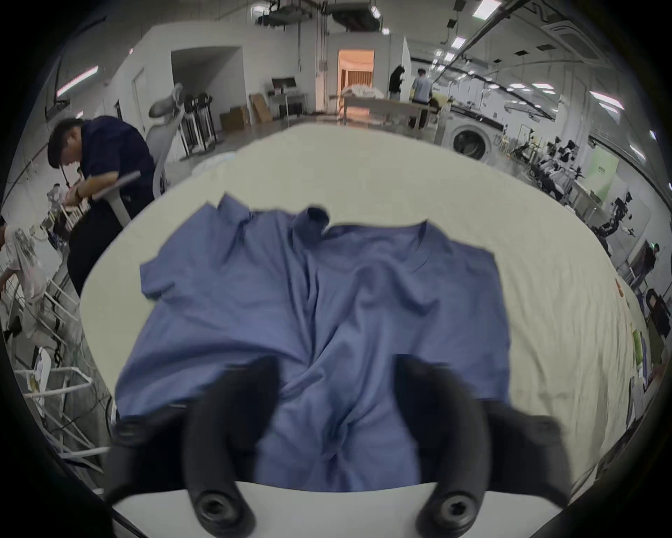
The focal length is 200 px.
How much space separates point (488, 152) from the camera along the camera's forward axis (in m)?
1.356

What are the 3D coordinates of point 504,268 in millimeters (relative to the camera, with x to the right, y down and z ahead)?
(279, -2, 253)

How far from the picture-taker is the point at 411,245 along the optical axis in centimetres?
25.6

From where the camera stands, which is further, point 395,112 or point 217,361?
point 395,112

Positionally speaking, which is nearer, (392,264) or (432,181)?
(392,264)

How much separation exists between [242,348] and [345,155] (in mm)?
540

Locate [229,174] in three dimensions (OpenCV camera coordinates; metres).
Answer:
(-0.269, -0.240, 0.417)

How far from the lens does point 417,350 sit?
0.563 ft

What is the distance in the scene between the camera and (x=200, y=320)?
16.7 cm

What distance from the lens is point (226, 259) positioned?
0.227m

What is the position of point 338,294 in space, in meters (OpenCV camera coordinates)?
(0.002, 0.025, 0.200)

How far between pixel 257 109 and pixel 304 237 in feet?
18.361

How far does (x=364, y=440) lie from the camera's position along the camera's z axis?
4.78 inches

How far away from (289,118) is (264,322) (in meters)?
6.119

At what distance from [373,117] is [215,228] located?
21.078ft

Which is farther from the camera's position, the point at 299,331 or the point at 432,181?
the point at 432,181

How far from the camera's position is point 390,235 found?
0.257 meters

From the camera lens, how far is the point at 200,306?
17.8 cm

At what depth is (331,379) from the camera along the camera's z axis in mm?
154

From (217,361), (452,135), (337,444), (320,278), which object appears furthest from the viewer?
(452,135)

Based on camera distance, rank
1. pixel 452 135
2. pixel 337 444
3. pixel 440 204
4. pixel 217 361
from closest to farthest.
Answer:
1. pixel 337 444
2. pixel 217 361
3. pixel 440 204
4. pixel 452 135

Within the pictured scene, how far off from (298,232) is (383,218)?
0.152 metres

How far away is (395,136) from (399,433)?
1.010 meters
